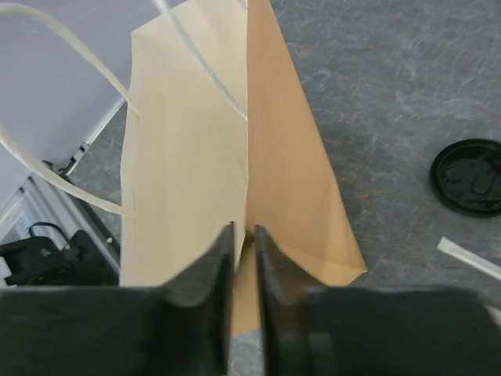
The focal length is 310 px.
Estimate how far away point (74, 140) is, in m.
0.663
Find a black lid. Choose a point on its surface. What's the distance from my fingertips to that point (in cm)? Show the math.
Where the fingertips would meet: pixel (245, 231), depth ≈ 14.9 cm
Black lid: pixel (465, 172), depth ≈ 35.2 cm
Ahead = object depth - fingertip depth = 35.2 - 14.9 = 20.3 cm
Right of the fingertips ≈ 25.3 cm
Down from the fingertips ≈ -3.9 cm
Total distance = sqrt(ahead^2 + right^2 + down^2) = sqrt(20.3^2 + 25.3^2 + (-3.9)^2) = 32.7 cm
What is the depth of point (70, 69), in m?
0.580
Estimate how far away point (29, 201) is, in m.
0.626
